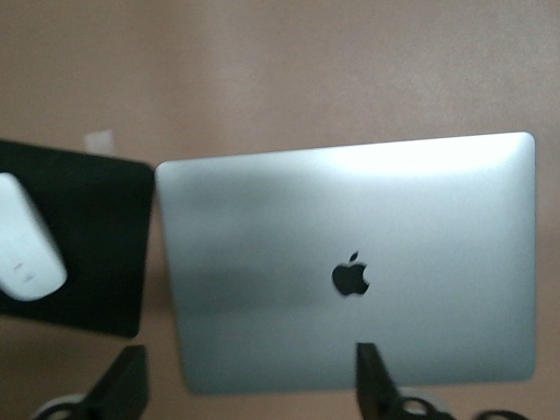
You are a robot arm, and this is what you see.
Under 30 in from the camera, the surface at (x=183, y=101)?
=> Yes
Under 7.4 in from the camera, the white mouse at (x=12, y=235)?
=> No
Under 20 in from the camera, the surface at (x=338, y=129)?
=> Yes
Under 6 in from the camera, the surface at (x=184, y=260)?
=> No
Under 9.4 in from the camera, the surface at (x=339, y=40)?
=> No
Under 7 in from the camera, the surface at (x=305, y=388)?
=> No
